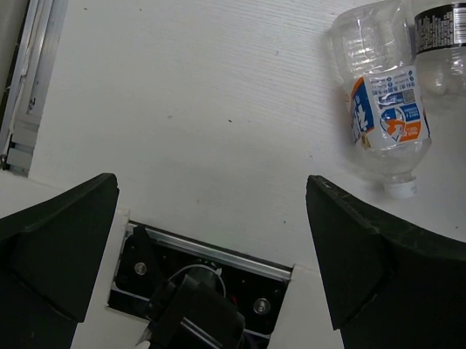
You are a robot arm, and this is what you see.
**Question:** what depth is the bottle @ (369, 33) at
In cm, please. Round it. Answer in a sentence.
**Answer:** Relative to the camera, the bottle @ (369, 33) sits at a depth of 33 cm.

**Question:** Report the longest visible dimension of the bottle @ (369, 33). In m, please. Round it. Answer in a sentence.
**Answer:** In real life, the bottle @ (369, 33) is about 0.19 m long.

